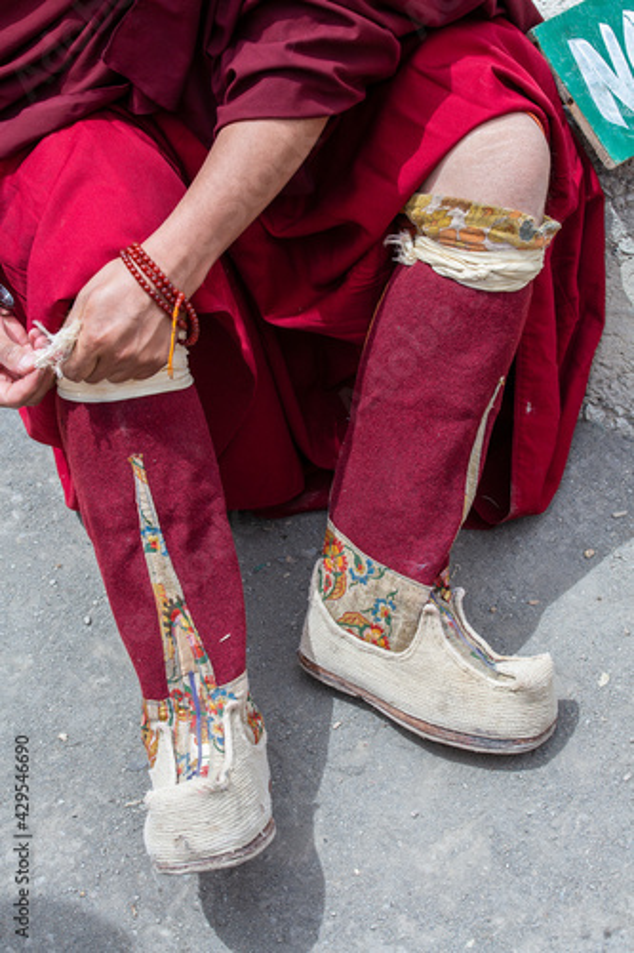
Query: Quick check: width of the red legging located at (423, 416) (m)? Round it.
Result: roughly 0.12 metres
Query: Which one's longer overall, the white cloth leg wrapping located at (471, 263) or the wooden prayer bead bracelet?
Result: the white cloth leg wrapping
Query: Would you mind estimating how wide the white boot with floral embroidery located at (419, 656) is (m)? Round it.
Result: roughly 0.13 metres
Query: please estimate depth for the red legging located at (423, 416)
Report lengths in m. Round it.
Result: roughly 1.18 metres
